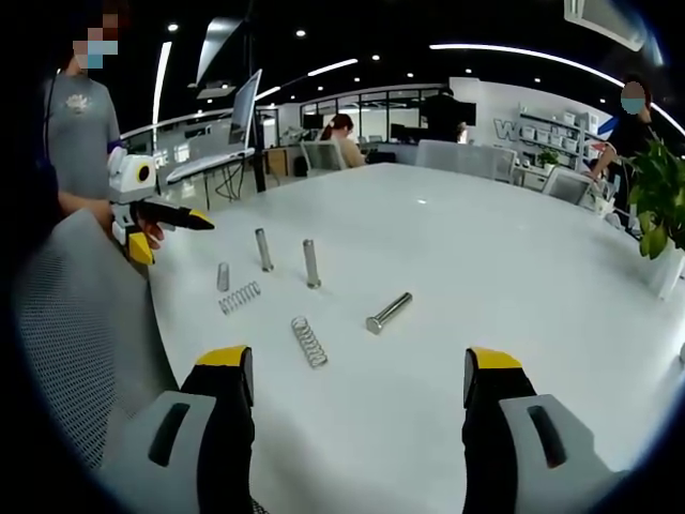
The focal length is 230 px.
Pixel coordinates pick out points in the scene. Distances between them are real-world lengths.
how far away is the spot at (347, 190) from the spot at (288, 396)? Roughly 0.609m.
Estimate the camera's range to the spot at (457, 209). Roughly 0.502m.
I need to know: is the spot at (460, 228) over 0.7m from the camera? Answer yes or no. No.
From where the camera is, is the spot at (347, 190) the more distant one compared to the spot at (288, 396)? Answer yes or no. Yes.
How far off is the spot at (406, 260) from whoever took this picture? Roughly 0.304m.
